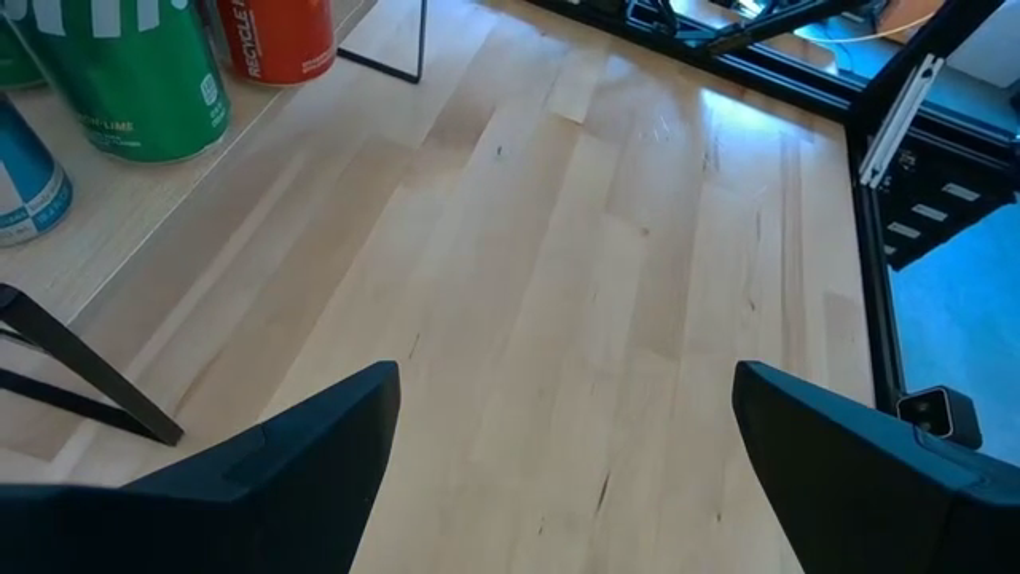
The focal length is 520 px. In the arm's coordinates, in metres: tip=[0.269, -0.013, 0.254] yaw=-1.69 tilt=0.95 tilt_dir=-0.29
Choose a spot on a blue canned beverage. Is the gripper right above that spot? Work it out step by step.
Blue canned beverage: pixel (34, 180)
Spot straight below the gripper: (436, 544)
Error right in the picture: about -0.191 m
Error up in the picture: about 0.109 m
Picture right, in the arm's axes = (cos(yaw), sin(yaw)) = (cos(-1.69), sin(-1.69)) = (-0.119, -0.993)
Picture up, in the arm's axes = (-sin(yaw), cos(yaw)) = (0.993, -0.119)
Move = error right * picture right + error up * picture up = -0.191 * (-0.119, -0.993) + 0.109 * (0.993, -0.119) = (0.131, 0.177) m
New position = tip + move = (0.269, -0.013) + (0.131, 0.177) = (0.400, 0.164) m
Distance to move = sqrt(0.131^2 + 0.177^2) = 0.220 m
Lined up (within 0.02 m)? 0.220 >= 0.02, so no
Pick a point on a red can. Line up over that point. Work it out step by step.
Red can: pixel (274, 32)
Spot straight below the gripper: (436, 544)
Error right in the picture: about -0.120 m
Error up in the picture: about 0.209 m
Picture right, in the arm's axes = (cos(yaw), sin(yaw)) = (cos(-1.69), sin(-1.69)) = (-0.119, -0.993)
Picture up, in the arm's axes = (-sin(yaw), cos(yaw)) = (0.993, -0.119)
Move = error right * picture right + error up * picture up = -0.120 * (-0.119, -0.993) + 0.209 * (0.993, -0.119) = (0.222, 0.094) m
New position = tip + move = (0.269, -0.013) + (0.222, 0.094) = (0.491, 0.081) m
Distance to move = sqrt(0.222^2 + 0.094^2) = 0.241 m
Lined up to begin with (within 0.02 m)? 0.241 >= 0.02, so no
